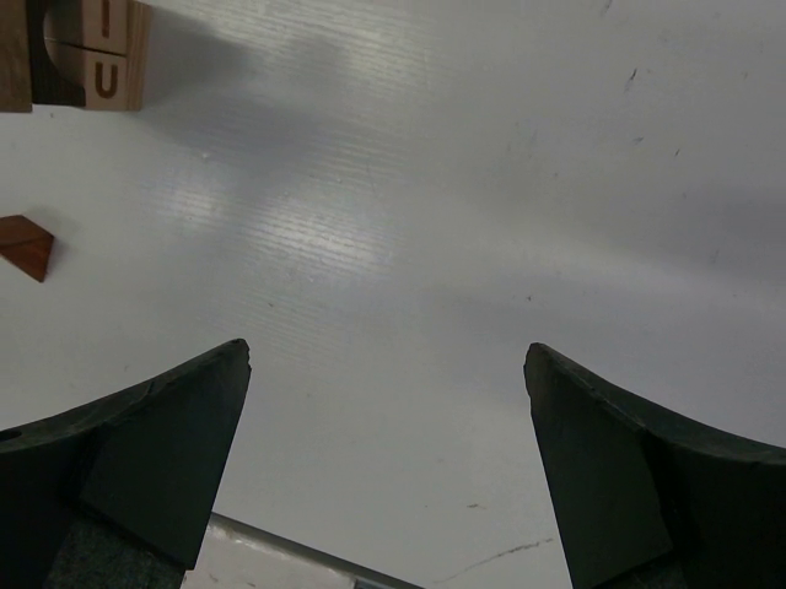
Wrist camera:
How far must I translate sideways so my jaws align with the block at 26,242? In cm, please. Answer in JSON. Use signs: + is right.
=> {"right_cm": -24.8}
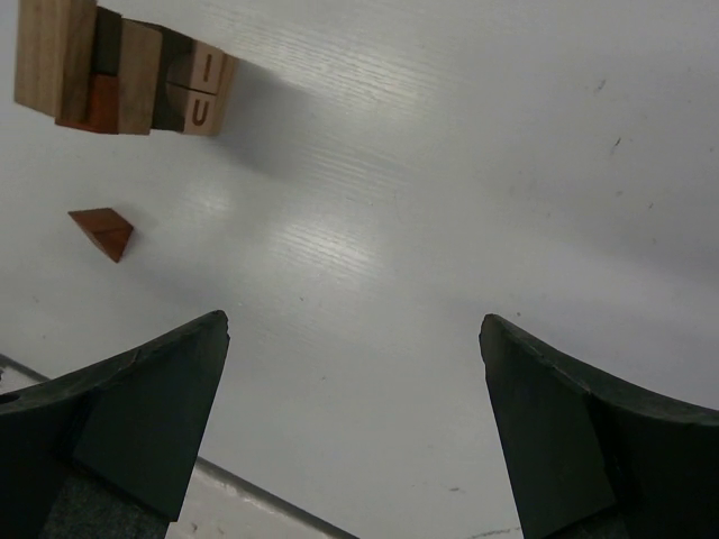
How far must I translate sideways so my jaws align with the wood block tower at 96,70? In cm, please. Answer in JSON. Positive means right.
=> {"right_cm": -13.4}
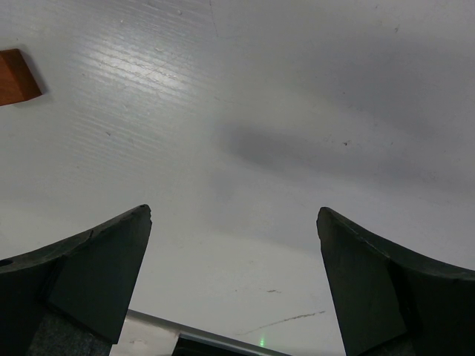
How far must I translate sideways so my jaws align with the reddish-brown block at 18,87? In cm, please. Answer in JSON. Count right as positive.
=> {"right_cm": -13.5}
